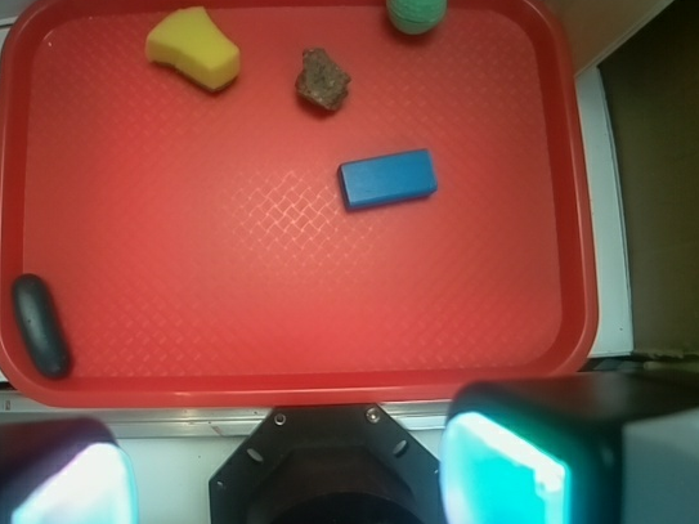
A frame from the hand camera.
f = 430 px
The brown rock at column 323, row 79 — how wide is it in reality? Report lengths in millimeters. 34 millimeters, roughly.
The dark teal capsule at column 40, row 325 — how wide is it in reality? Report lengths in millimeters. 25 millimeters, roughly.
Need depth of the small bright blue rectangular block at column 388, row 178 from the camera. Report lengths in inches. About 11.1 inches from the camera.
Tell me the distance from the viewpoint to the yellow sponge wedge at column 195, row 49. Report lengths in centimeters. I'd estimate 28.0 centimeters.
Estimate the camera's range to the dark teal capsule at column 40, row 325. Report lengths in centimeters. The depth is 26.8 centimeters.
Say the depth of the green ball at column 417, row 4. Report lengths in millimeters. It's 273 millimeters away.
